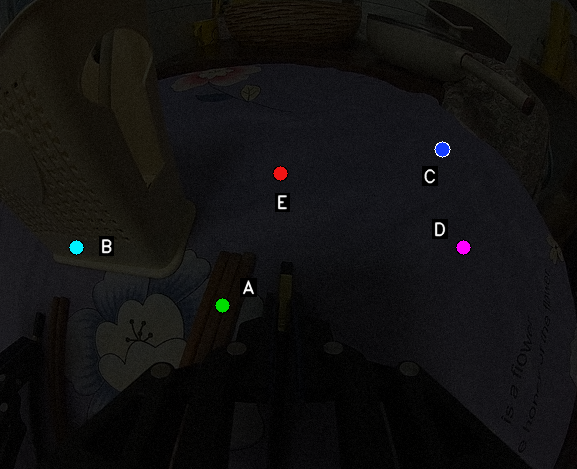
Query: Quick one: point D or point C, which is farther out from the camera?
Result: Point C
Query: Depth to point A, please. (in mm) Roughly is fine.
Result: 122 millimeters
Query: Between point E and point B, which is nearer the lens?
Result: Point B
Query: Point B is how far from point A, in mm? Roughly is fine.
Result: 109 millimeters
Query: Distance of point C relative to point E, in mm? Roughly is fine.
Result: 161 millimeters
